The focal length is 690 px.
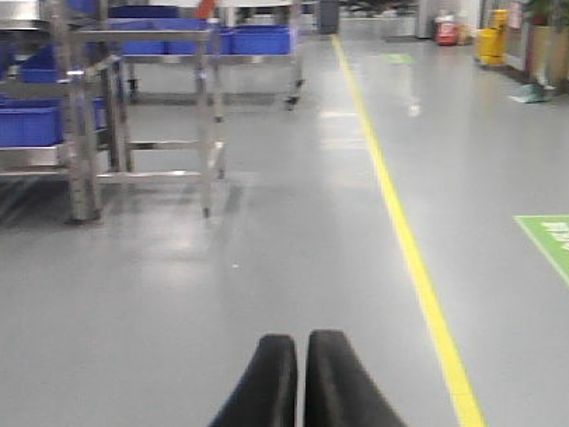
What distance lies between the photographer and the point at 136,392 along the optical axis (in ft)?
5.761

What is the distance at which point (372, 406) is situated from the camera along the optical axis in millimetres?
91

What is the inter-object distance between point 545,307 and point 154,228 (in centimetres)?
151.9

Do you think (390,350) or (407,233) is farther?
(407,233)

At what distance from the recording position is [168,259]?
2527 mm

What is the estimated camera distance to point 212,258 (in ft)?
8.300

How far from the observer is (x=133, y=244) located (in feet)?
8.754

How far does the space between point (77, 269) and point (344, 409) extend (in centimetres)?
249.4

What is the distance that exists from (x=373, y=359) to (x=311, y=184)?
5.148ft

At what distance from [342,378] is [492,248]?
2584 millimetres

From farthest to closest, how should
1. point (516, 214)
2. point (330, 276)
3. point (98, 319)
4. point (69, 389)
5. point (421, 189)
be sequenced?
point (421, 189) > point (516, 214) > point (330, 276) > point (98, 319) > point (69, 389)

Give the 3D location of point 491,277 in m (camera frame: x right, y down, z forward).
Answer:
(0.698, 0.217, 2.324)

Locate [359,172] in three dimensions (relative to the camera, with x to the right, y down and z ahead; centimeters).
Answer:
(38.3, -20.6, 350.5)

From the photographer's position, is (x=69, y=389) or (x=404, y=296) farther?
(x=404, y=296)

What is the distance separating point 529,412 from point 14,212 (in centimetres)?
229.7

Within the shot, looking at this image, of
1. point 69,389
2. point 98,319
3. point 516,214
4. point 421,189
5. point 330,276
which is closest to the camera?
point 69,389

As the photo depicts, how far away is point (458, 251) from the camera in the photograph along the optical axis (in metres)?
2.539

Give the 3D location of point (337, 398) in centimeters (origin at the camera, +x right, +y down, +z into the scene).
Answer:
(0.7, 2.5, 9.2)

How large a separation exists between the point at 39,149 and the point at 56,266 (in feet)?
1.624

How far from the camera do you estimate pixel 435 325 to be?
6.651 ft

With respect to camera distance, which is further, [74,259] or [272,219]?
[272,219]

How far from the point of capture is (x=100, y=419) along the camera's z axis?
1.659 metres

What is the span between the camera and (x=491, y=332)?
1.985m
